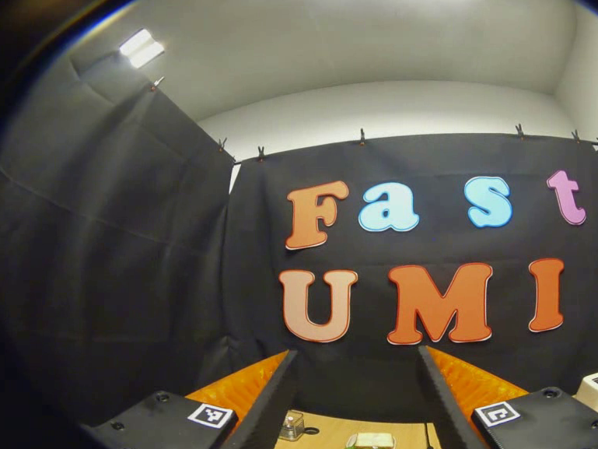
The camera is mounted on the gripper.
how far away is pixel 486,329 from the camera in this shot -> ~53.4 cm
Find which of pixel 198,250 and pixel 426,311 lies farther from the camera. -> Pixel 198,250
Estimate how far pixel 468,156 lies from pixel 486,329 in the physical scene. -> ~70.0 cm
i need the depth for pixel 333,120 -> ~198.0 cm
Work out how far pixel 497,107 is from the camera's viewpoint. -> ~140.6 cm
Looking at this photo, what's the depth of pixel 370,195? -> ~85.3 cm
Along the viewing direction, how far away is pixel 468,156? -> ~73.2 cm
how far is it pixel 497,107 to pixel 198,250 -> ~245.4 cm
